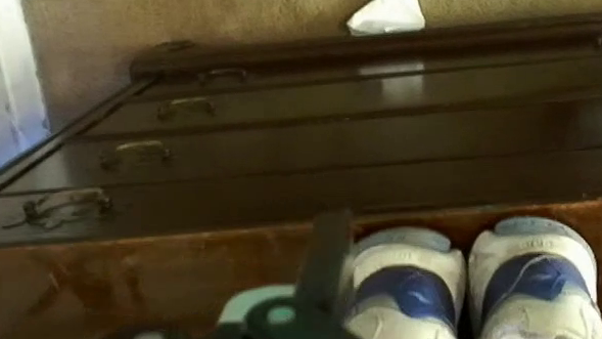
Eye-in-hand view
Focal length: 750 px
Tell me if the surface at column 184, row 153 is beyond 10 inches from the camera. True or false? true
Compute the norm of the vector from the surface at column 435, row 236 to the surface at column 184, row 153. (in inches) 13.4
For this photo, is the surface at column 567, row 6 or the surface at column 435, row 236 closer to the camera? surface at column 435, row 236
Could you estimate how far the surface at column 367, row 130 is from the camera, in inches? 29.3
How much is the distance from the surface at column 367, row 130 to the surface at column 420, row 180, in inches? 6.5
